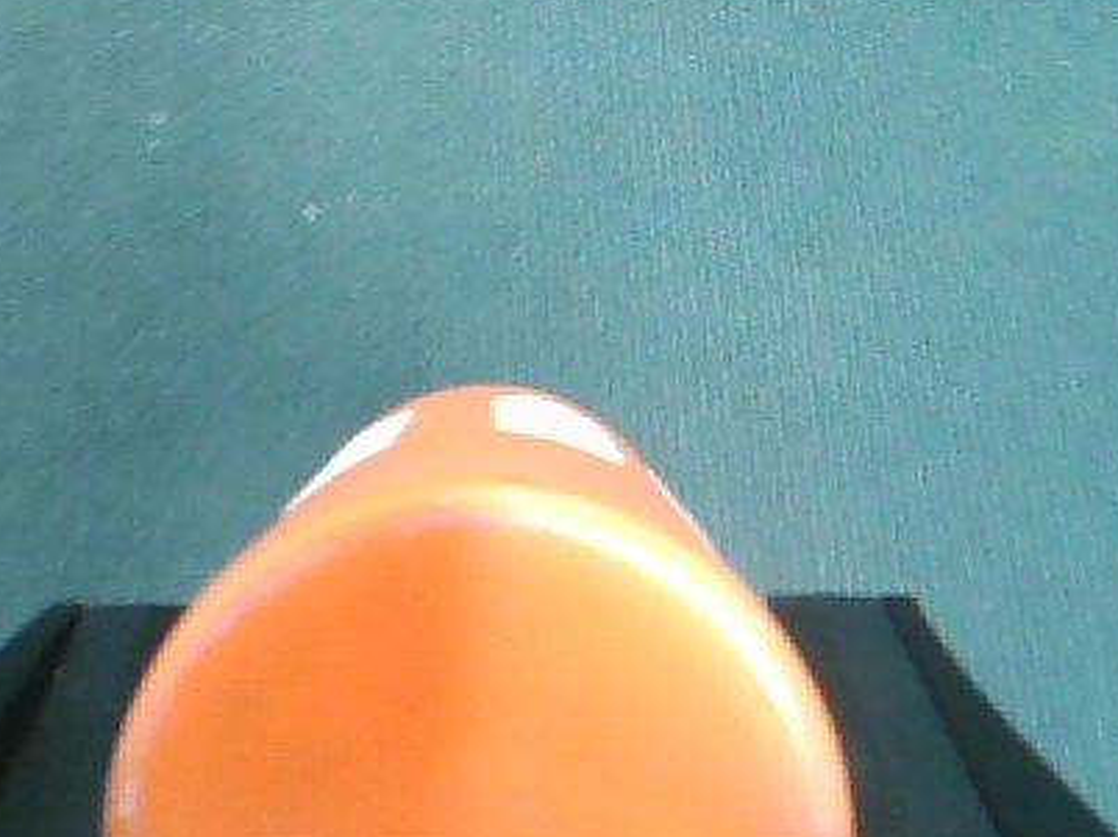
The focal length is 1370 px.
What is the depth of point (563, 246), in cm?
28.5
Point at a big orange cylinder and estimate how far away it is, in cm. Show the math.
Position in the image: (474, 757)
Edges: (132, 707), (824, 707)
Span in pixels = 824 - 132 = 692 px
Real span: about 4.1 cm
Distance from the camera = focal length * real span / span in pixels = 1370 * 4.1 / 692 = 8.1 cm
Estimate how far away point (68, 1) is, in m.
0.303
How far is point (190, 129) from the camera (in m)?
0.294
